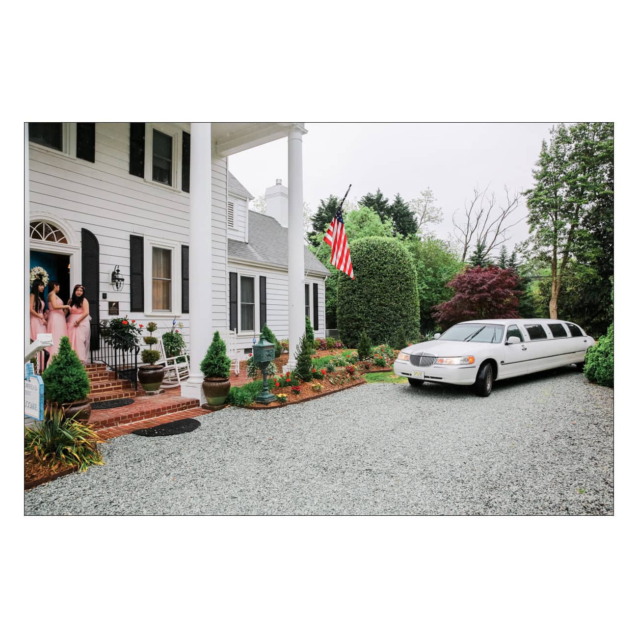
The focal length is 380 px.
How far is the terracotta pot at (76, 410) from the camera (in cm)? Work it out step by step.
Edge pixels: (62, 410), (91, 410)
Real size: about 24.8 cm
Apparent size = 91 - 62 = 29 px
Depth = focal length * real size / apparent size = 380 * 24.8 / 29 = 325.0 cm
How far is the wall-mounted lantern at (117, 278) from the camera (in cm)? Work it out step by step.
Edge pixels: (116, 265), (118, 291)
Real size: about 37.4 cm
Apparent size = sqrt((118 - 116)^2 + (291 - 265)^2) = 26 px
Depth = focal length * real size / apparent size = 380 * 37.4 / 26 = 546.6 cm
